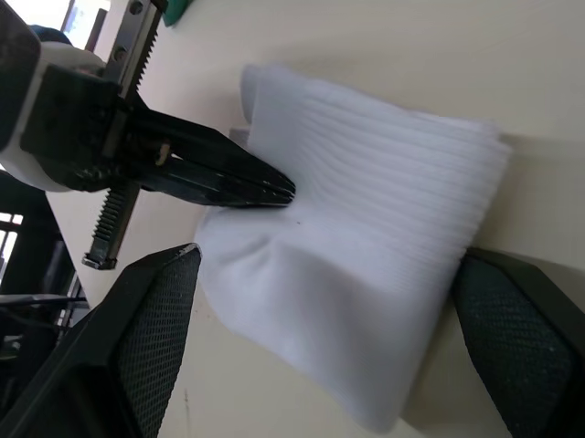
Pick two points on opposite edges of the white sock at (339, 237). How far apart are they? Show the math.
Physical size ≈ 8.3 cm
Edge pixels: (301, 371), (380, 101)
Size in the image = √((380 - 301)² + (371 - 101)²) = 281 px
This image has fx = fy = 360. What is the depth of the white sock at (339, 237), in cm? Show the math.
Distance from the camera = focal length · physical size / size in the image = 360 · 8.3 / 281 = 10.6 cm
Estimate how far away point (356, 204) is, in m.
0.113
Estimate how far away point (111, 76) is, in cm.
15.2
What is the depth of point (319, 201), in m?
0.133
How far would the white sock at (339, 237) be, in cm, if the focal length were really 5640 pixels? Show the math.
Distance from the camera = focal length · physical size / size in the image = 5640 · 8.3 / 281 = 166.6 cm
